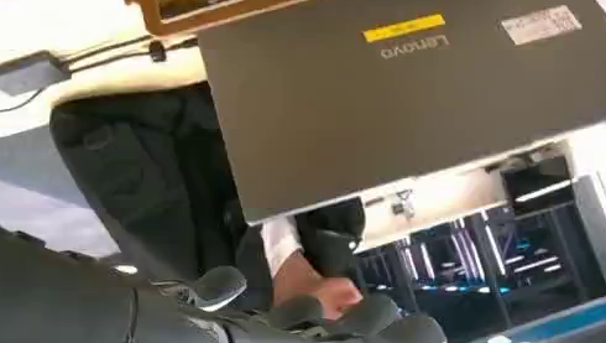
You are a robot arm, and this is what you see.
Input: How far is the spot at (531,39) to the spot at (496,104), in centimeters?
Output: Straight line: 8.2 centimeters.
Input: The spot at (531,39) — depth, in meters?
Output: 0.465 meters from the camera.
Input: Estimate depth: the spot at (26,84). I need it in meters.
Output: Close to 0.567 meters.
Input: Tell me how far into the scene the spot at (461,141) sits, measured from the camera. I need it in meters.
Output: Looks like 0.416 meters.
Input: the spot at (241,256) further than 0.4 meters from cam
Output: Yes
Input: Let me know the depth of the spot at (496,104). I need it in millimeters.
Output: It's 432 millimeters away.
